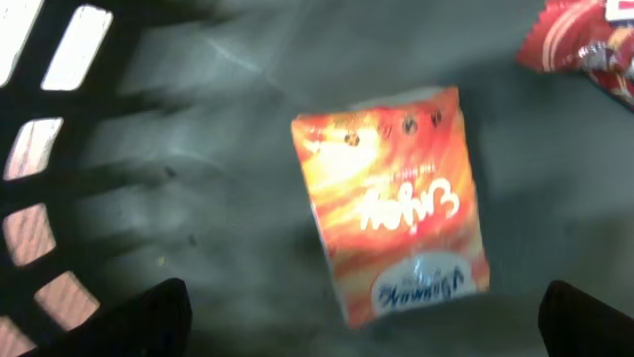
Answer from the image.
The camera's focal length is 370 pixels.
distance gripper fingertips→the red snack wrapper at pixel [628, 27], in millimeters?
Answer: 115 mm.
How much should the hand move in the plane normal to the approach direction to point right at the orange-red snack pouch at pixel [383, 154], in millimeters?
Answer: Right 7 mm, up 29 mm.
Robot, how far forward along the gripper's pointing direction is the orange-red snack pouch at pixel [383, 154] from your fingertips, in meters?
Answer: 0.028 m.
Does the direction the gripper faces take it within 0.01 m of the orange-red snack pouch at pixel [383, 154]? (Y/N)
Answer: N.
